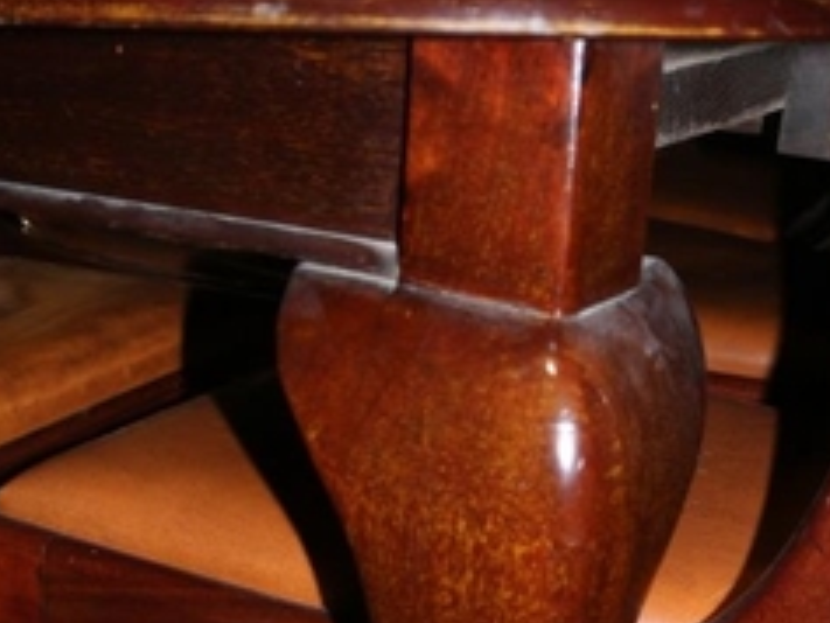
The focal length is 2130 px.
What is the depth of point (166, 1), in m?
0.873
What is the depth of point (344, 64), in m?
0.893
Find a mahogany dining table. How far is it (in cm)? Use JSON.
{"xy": [393, 222], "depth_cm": 90.4}
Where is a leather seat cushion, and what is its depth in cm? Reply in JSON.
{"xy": [260, 551], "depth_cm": 112.0}
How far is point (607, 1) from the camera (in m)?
0.825
